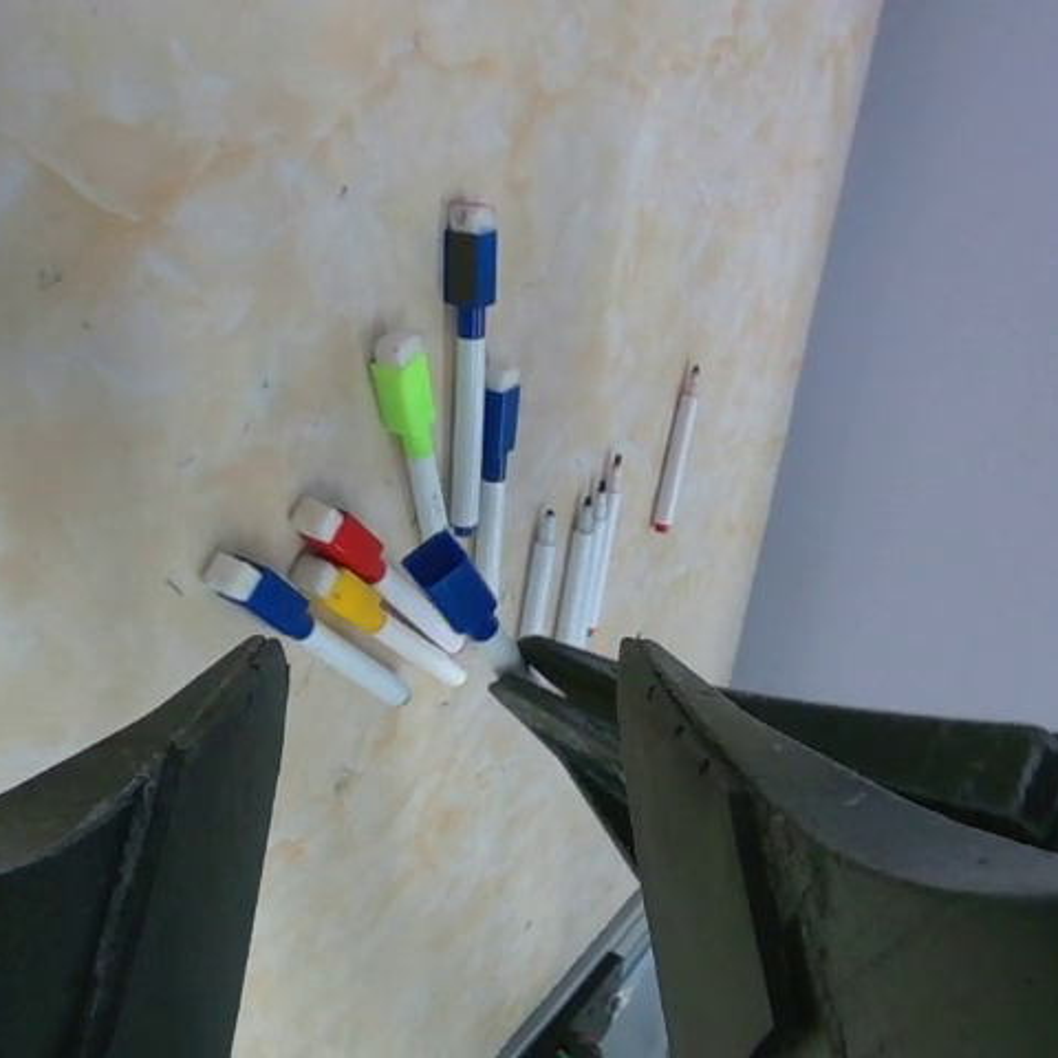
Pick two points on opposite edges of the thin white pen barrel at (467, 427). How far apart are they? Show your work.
True size ~ 6.6 cm
Endpoints: (463, 532), (471, 340)
Size in the image = sqrt((471 - 463)**2 + (532 - 340)**2) = 192 px
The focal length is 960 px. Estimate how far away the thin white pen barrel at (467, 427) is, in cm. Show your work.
Distance = focal length * true size / size in the image = 960 * 6.6 / 192 = 33.0 cm
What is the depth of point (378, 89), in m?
0.25
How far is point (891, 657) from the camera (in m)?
0.72
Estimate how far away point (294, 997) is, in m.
0.34
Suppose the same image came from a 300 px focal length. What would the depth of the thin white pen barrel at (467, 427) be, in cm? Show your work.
Distance = focal length * true size / size in the image = 300 * 6.6 / 192 = 10.3 cm
